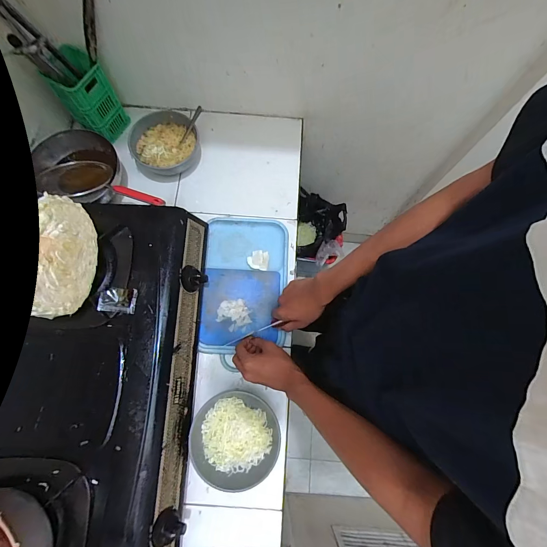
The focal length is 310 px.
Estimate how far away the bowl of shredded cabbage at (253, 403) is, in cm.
57.8
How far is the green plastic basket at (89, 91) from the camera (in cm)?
68.7
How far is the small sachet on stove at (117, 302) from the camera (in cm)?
53.5
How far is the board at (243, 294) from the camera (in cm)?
66.7
